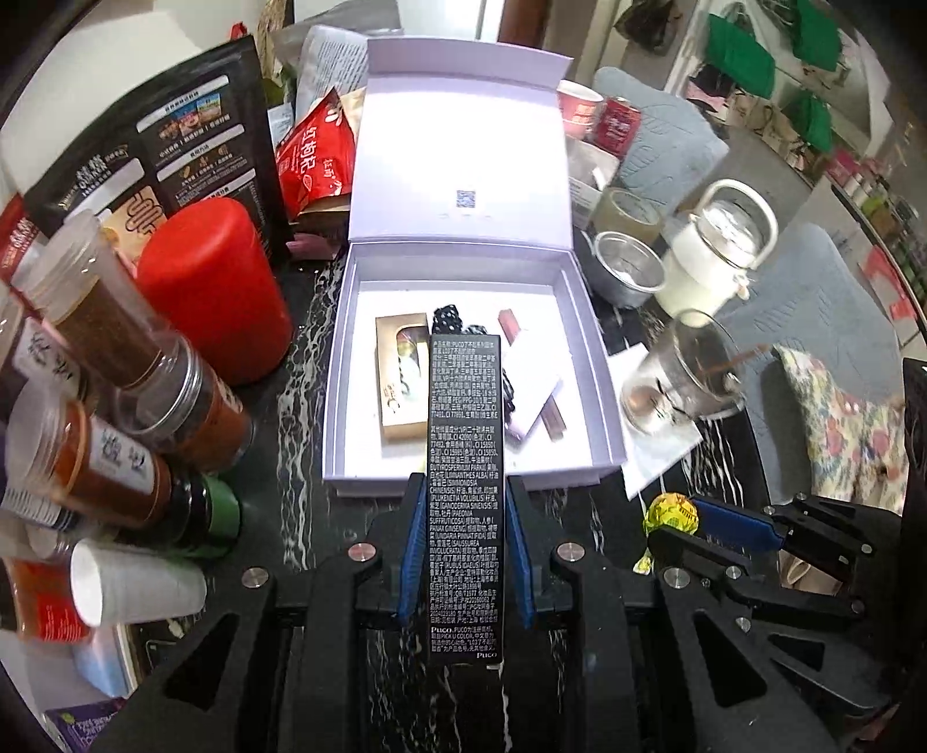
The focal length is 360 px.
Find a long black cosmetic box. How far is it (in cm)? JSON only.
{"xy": [464, 464], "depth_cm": 11.2}
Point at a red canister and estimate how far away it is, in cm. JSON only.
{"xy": [215, 296], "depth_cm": 19.5}
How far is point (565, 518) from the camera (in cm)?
27.5
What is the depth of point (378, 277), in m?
0.349
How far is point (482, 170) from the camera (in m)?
0.305
